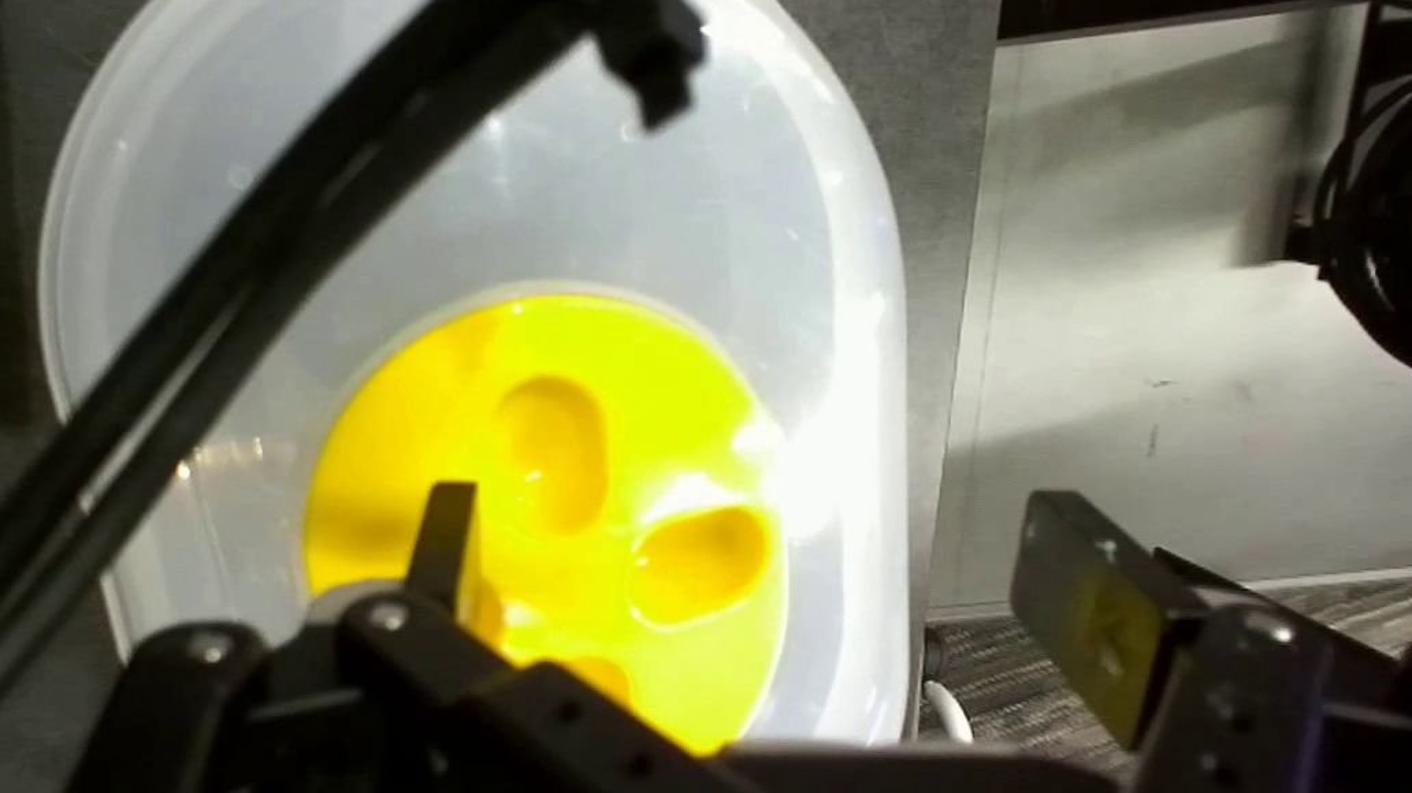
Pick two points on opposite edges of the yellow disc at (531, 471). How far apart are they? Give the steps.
True size ≈ 8.6 cm
Edge pixels: (355, 398), (783, 576)
Apparent size = sqrt((783 - 355)^2 + (576 - 398)^2) = 464 px
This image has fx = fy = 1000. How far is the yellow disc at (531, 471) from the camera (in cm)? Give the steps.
Distance = focal length * true size / apparent size = 1000 * 8.6 / 464 = 18.5 cm
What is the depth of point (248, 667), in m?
0.104
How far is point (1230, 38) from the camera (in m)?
1.267
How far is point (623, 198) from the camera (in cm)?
25.9
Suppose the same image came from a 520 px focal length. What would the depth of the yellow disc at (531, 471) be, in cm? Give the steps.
Distance = focal length * true size / apparent size = 520 * 8.6 / 464 = 9.6 cm
